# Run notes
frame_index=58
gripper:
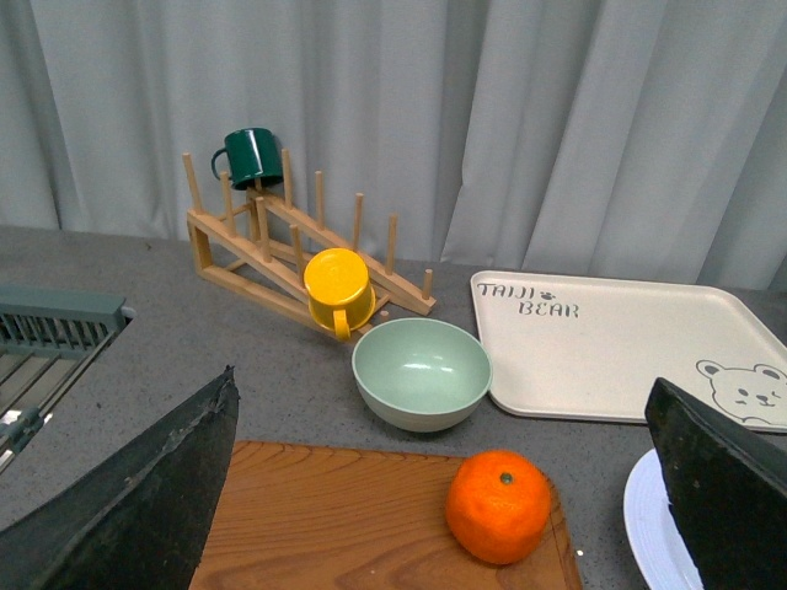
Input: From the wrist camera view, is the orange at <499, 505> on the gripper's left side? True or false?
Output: false
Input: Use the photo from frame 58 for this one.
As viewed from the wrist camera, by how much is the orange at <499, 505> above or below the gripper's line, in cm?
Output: Approximately 21.6 cm down.
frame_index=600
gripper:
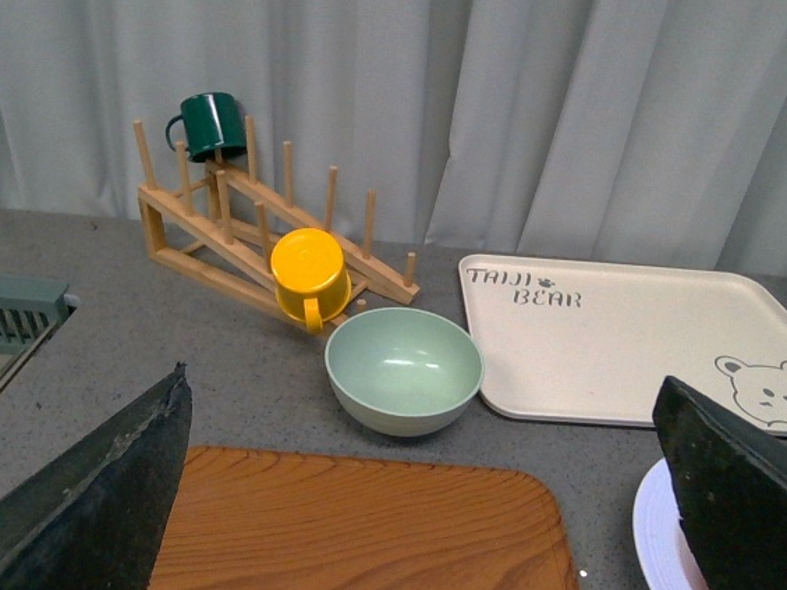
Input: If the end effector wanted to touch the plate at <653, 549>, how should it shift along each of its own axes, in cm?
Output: Go 18.3 cm to the right, 26.9 cm down and 15.5 cm forward.
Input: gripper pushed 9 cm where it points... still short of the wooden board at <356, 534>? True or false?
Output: true
